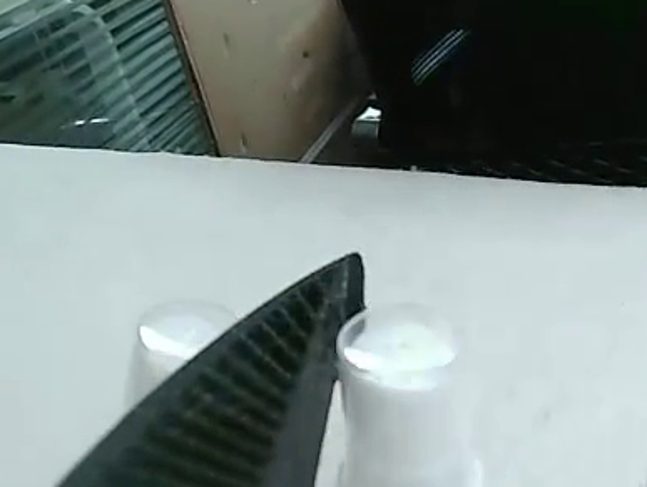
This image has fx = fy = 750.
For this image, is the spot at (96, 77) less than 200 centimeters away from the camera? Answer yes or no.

Yes.

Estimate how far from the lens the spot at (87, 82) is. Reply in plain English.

The spot at (87, 82) sits about 108.5 centimeters away.

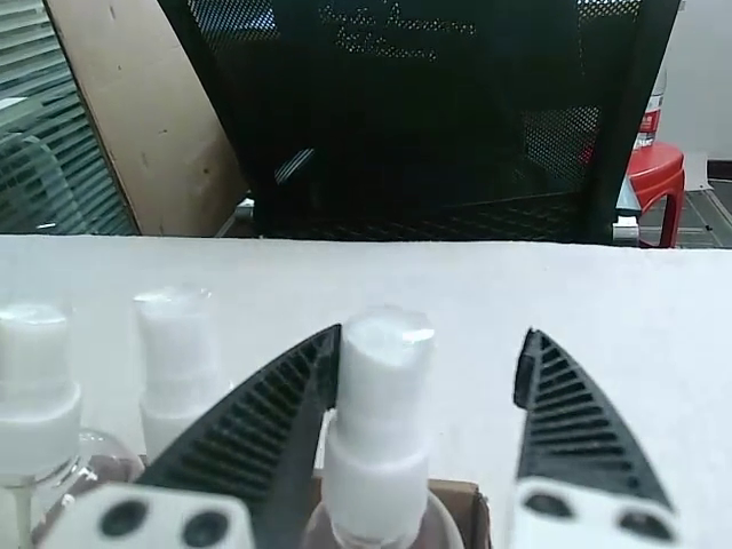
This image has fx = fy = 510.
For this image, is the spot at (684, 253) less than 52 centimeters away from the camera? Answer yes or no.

Yes.

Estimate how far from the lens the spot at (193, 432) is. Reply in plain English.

The spot at (193, 432) sits about 9.4 centimeters away.

